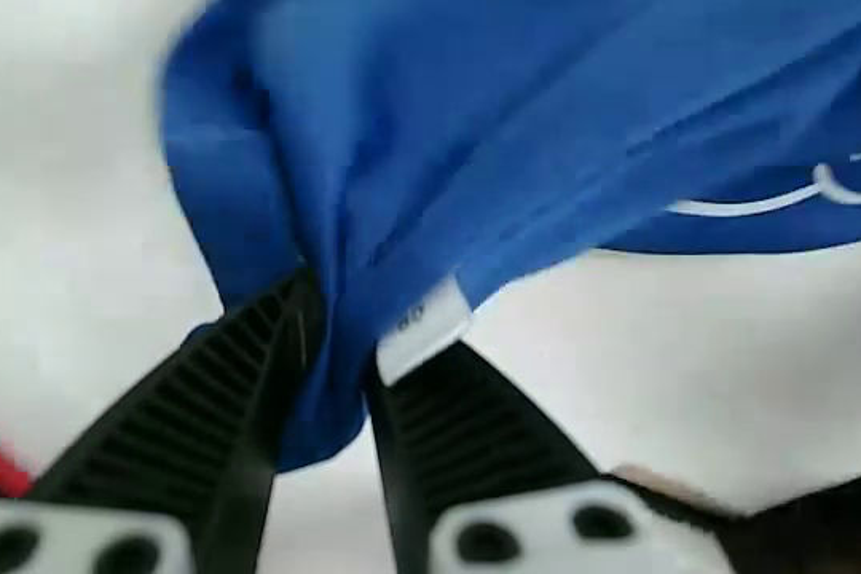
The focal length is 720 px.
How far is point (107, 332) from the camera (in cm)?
21.1
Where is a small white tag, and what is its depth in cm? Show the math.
Pixel: (423, 324)
Edge pixels: (380, 374), (465, 296)
Apparent span = √((465 − 380)² + (374 − 296)²) = 115 px
True span ≈ 1.8 cm
Depth = focal length × true span / apparent span = 720 × 1.8 / 115 = 11.3 cm
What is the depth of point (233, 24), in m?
0.17
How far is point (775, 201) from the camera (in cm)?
18.0
